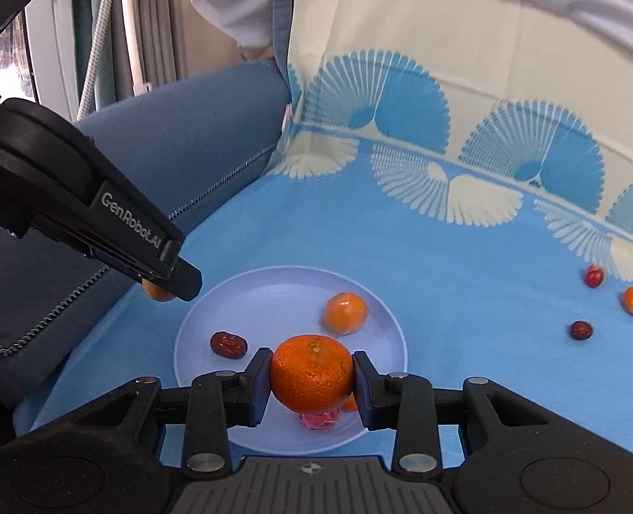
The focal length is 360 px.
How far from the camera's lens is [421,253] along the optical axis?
437 mm

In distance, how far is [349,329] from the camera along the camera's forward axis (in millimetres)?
322

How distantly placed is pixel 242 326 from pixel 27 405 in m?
0.229

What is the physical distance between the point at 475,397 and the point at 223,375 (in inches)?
2.75

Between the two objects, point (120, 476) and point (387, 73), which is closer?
point (120, 476)

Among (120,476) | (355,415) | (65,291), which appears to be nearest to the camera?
(120,476)

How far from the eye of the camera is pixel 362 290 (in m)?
0.350

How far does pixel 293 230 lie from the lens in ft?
1.531

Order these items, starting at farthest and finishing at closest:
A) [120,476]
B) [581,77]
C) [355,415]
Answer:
1. [581,77]
2. [355,415]
3. [120,476]

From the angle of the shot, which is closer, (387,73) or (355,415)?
(355,415)

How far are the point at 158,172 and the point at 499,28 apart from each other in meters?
0.558

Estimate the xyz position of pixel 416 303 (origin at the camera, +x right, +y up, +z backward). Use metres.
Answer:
(0.106, -0.049, -0.371)

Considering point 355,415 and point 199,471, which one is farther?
point 355,415

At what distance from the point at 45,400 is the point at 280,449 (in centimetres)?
22.1

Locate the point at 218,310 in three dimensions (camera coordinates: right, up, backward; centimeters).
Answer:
(-9.5, -5.1, -33.6)

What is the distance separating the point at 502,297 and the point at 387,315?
16.1 centimetres

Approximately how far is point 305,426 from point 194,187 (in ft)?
1.086

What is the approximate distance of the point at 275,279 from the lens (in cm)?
36.8

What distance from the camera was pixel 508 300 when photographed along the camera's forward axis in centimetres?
37.4

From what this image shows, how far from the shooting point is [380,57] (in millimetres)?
543

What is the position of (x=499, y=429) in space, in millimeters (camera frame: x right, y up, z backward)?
(39, -36, -63)

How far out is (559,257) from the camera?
437mm

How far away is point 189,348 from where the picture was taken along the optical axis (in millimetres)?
297
